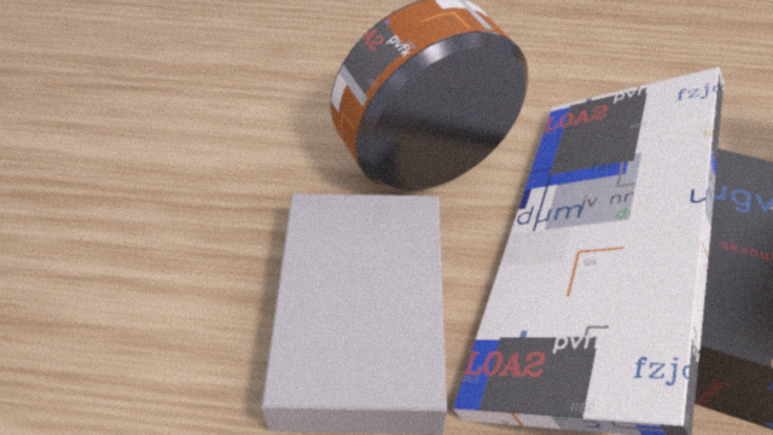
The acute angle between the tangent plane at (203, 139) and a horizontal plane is 0°.
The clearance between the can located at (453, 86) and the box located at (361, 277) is 0.3 inches.
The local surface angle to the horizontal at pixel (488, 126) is 90°.
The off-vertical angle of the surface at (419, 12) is 85°.
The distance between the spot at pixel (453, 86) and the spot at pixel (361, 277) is 3.4 inches.
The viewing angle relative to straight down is 38°.
